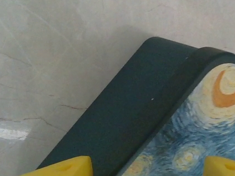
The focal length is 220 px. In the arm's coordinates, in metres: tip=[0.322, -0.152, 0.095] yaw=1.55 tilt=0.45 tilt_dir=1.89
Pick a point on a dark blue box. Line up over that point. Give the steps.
Dark blue box: pixel (194, 135)
Where the gripper would land: (146, 164)
Gap right in the image ≈ 0.024 m
Gap up in the image ≈ 0.009 m
Image right, in the arm's axes = (cos(yaw), sin(yaw)) = (cos(1.55), sin(1.55)) = (0.021, 1.000)
Image up, in the arm's axes = (-sin(yaw), cos(yaw)) = (-1.000, 0.021)
Move = gap right × image right + gap up × image up = 0.024 × (0.021, 1.000) + 0.009 × (-1.000, 0.021) = (-0.008, 0.024) m
Goal = tip + move = (0.322, -0.152) + (-0.008, 0.024) = (0.314, -0.128) m
Length of the move = √((-0.008)² + 0.024²) = 0.025 m
Lined up before moving (within 0.02 m)? 0.025 ≥ 0.02, so no
